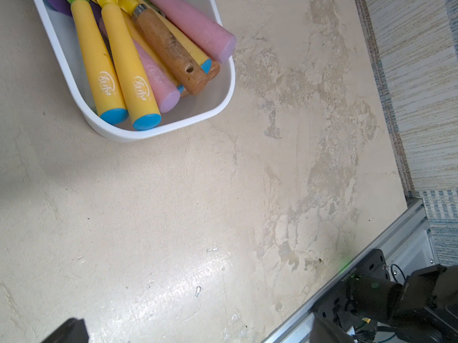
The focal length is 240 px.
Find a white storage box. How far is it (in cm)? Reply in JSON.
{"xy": [211, 108], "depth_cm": 24.5}
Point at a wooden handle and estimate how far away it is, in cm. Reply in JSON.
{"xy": [186, 69], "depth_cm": 21.3}
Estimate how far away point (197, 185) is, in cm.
29.6
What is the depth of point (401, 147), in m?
0.541
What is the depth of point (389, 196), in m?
0.486
